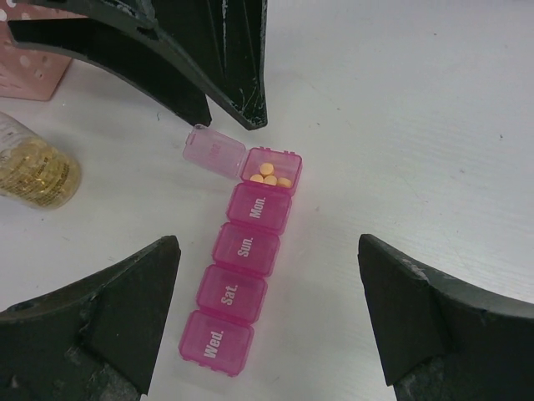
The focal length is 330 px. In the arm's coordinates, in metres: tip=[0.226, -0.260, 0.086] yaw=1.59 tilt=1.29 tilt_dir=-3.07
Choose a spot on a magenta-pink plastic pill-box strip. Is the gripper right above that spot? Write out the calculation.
Magenta-pink plastic pill-box strip: pixel (215, 342)
Going straight down, the gripper lands at: (287, 271)
Gap right in the picture ≈ -0.039 m
Gap up in the picture ≈ -0.042 m
Picture right, in the arm's axes = (cos(yaw), sin(yaw)) = (cos(1.59), sin(1.59)) = (-0.019, 1.000)
Picture up, in the arm's axes = (-sin(yaw), cos(yaw)) = (-1.000, -0.019)
Move = gap right × picture right + gap up × picture up = -0.039 × (-0.019, 1.000) + (-0.042) × (-1.000, -0.019) = (0.043, -0.038) m
Target = tip + move = (0.226, -0.260) + (0.043, -0.038) = (0.269, -0.298) m
Distance to move = √(0.043² + (-0.038)²) = 0.057 m
Lined up (within 0.02 m)? 0.057 ≥ 0.02, so no
